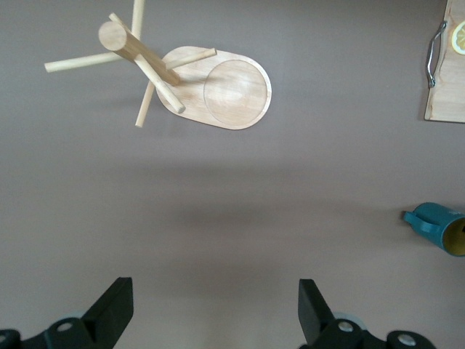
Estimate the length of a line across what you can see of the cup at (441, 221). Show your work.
Physical size ≈ 7.3 cm
Opposite edges: (430, 240), (450, 209)
Size in the image = sqrt((450 - 430)^2 + (240 - 209)^2) = 37 px
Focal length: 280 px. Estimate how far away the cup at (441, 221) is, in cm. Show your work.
Depth = focal length * physical size / size in the image = 280 * 7.3 / 37 = 55.2 cm
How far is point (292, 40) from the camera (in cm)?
51.7
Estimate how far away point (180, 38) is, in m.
0.511
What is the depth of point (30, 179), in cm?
55.8
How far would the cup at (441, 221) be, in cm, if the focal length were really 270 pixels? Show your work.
Depth = focal length * physical size / size in the image = 270 * 7.3 / 37 = 53.3 cm
